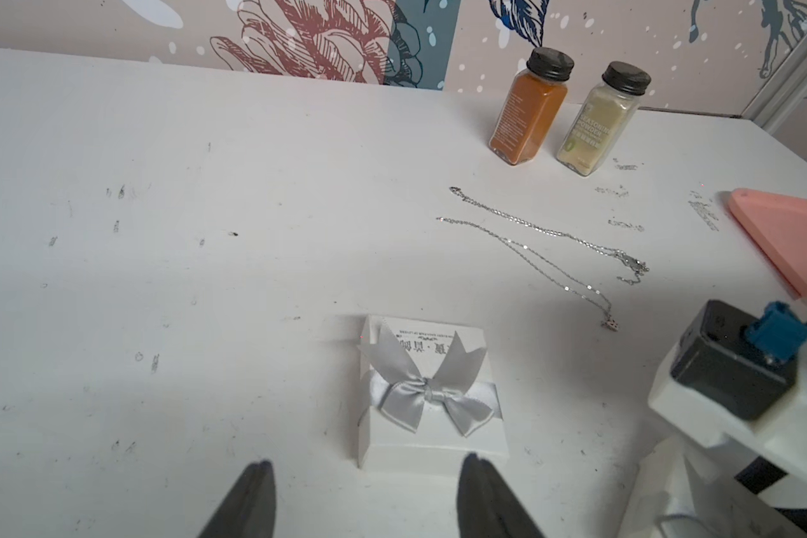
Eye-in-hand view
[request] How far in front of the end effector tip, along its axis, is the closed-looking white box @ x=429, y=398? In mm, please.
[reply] Approximately 103 mm.
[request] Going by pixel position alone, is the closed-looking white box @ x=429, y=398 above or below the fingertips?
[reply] In the photo, the closed-looking white box @ x=429, y=398 is above the fingertips.
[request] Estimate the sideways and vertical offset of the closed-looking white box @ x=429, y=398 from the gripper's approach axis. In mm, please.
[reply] The gripper should go 34 mm right and 85 mm down.
